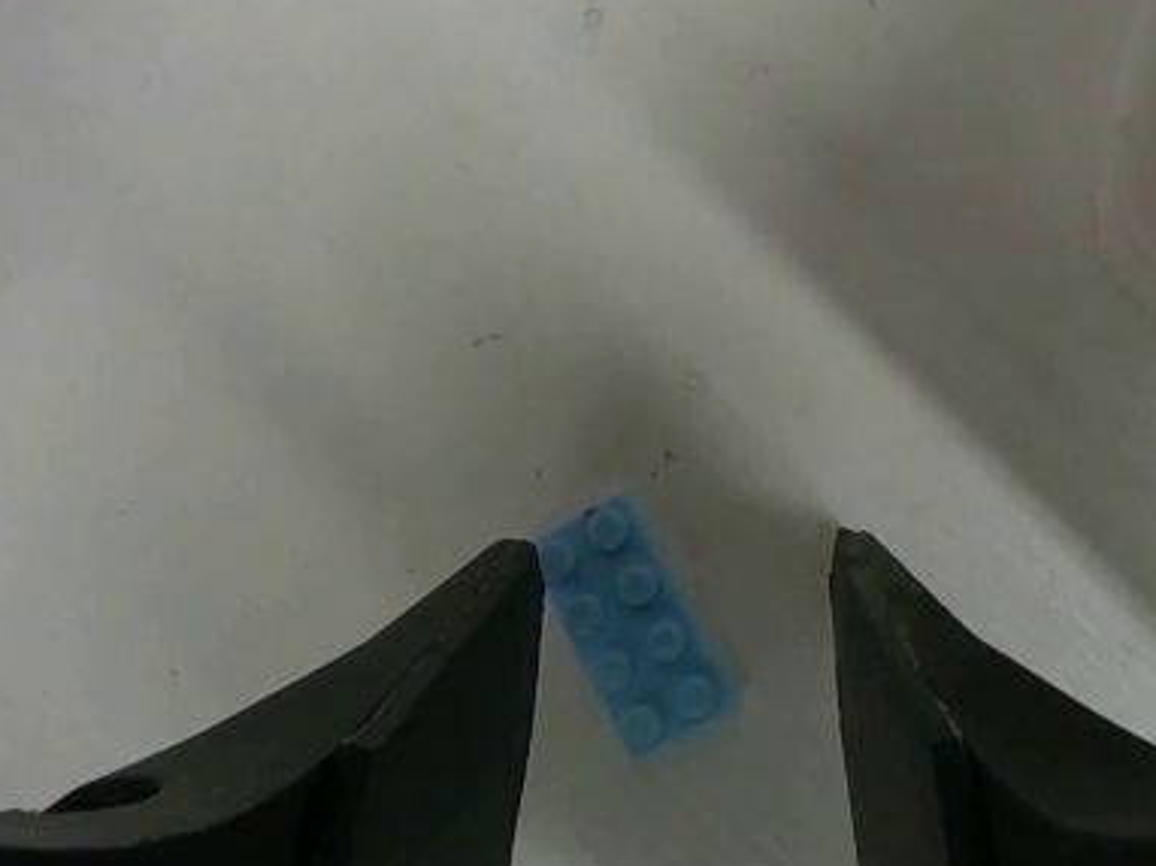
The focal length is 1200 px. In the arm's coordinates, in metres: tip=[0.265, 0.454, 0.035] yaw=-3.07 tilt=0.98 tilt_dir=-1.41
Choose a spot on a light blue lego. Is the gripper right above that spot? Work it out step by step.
Light blue lego: at (646, 631)
Going straight down, the gripper lands at: (692, 561)
Error right in the picture ≈ -0.007 m
Error up in the picture ≈ -0.010 m
Picture right, in the arm's axes = (cos(yaw), sin(yaw)) = (cos(-3.07), sin(-3.07)) = (-0.997, -0.072)
Picture up, in the arm's axes = (-sin(yaw), cos(yaw)) = (0.072, -0.997)
Move = error right × picture right + error up × picture up = -0.007 × (-0.997, -0.072) + (-0.010) × (0.072, -0.997) = (0.006, 0.010) m
New position = tip + move = (0.265, 0.454) + (0.006, 0.010) = (0.271, 0.464) m
Length of the move = √(0.006² + 0.010²) = 0.012 m
Lined up (within 0.02 m)? 0.012 < 0.02, so yes
